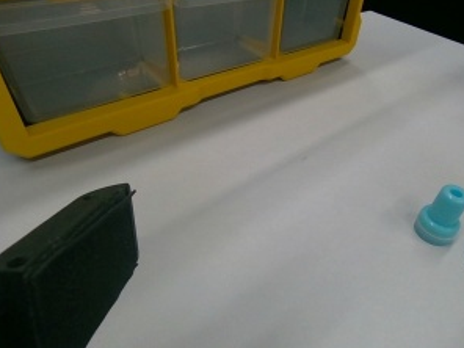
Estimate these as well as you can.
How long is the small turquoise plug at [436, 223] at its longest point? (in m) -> 0.04 meters
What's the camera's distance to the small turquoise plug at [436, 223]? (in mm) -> 218 millimeters
